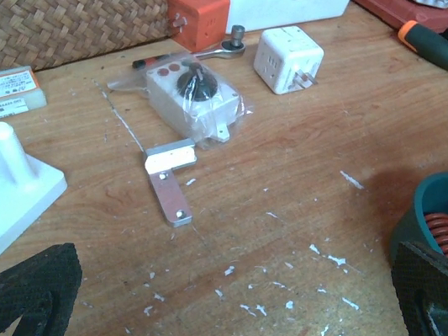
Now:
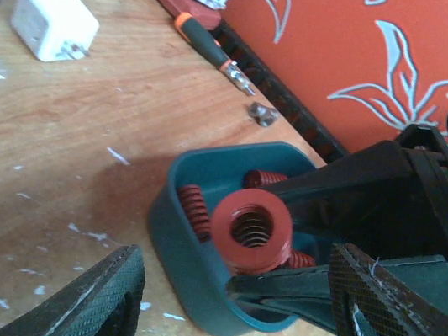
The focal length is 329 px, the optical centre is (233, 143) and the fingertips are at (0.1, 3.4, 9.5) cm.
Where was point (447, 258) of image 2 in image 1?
out of view
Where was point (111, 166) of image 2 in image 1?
[345, 189]
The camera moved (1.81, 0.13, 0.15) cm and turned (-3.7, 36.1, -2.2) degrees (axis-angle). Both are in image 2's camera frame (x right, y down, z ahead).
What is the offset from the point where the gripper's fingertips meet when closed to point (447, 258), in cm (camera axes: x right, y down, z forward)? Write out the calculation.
Match in image 1: out of view, so can't triangulate
Depth ≈ 11.7 cm
Right of the camera = (x - centre x) * depth / focal length = (447 - 233) * 11.7 / 329 = 7.6 cm
Down from the camera = (y - centre y) * depth / focal length = (258 - 143) * 11.7 / 329 = 4.1 cm
From the fingertips = (right, down, depth) - fingertips = (7.6, 4.1, 11.7) - (0.1, 3.4, 9.5) = (7.5, 0.7, 2.2) cm
Between the fingers? no
